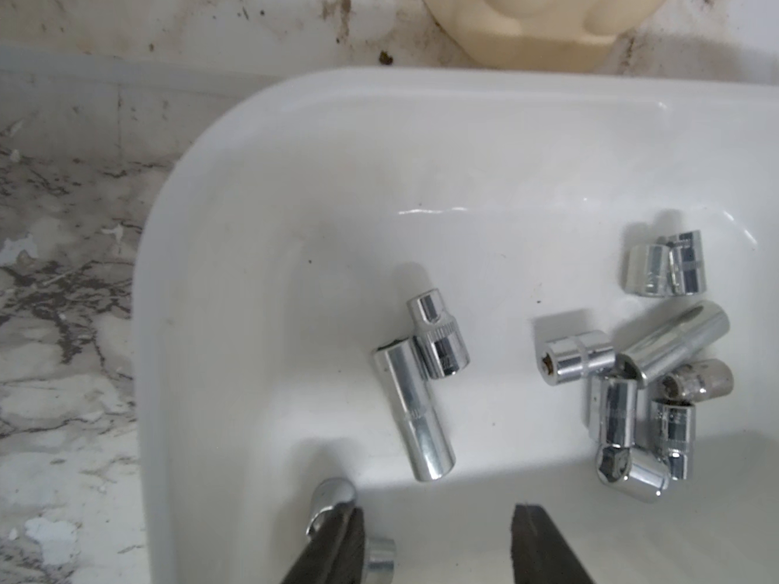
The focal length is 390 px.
Q1. For the long chromed steel socket at [397, 362] to reach the location of the matt silver socket at [444, 353], what distances along the camera's left/right, up/down and forward/back are needed? Give it in centimeters. Positive means right and up and forward.
A1. 1.7, 0.3, 0.1

Q2. if the fingers only open to 3 centimeters, is the matt silver socket at [444, 353] too wide for them?
A2. Nope

